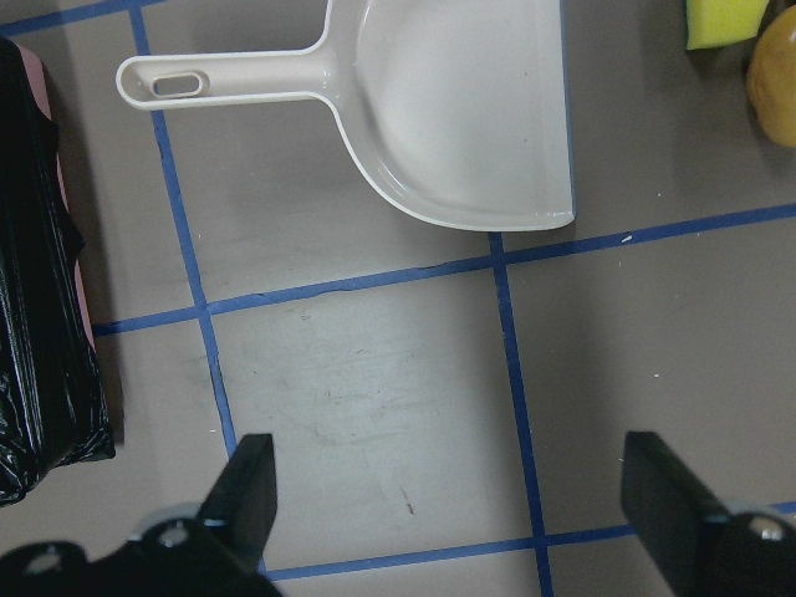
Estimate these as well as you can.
**Question:** In a copy of this image mirrored left-to-right, is the dustpan handle to the left or right of the yellow sponge?
**Answer:** Right.

**Question:** Panning which way, right or left, would carry the dustpan handle out of view before it ever reaches the centre?
**Answer:** Right.

**Question:** To bring the yellow sponge and the gripper together by moving only the yellow sponge, which way should it go in the camera view: left or right?
**Answer:** Left.

